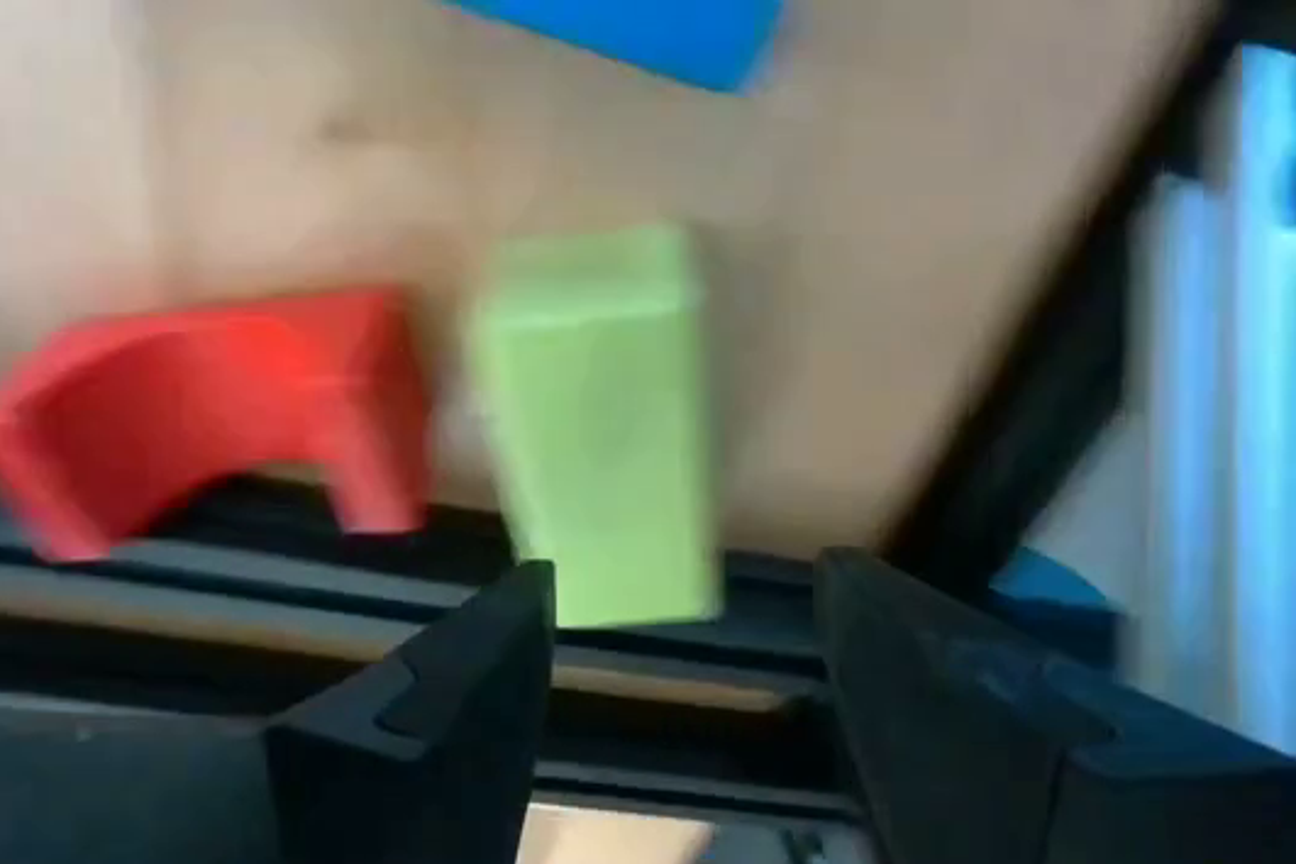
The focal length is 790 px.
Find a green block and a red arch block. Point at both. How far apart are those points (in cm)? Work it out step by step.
Green block: at (586, 328), depth ≈ 10.7 cm
Red arch block: at (174, 399), depth ≈ 13.2 cm
Offset across the image ≈ 7.0 cm
Depth offset = 13.2 − 10.7 = 2.5 cm
Total distance = √(offset across the image² + depth offset²) = √(7.0² + 2.5²) = 7.4 cm
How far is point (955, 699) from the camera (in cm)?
7.0
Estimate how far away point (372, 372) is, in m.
0.116
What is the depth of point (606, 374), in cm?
11.1
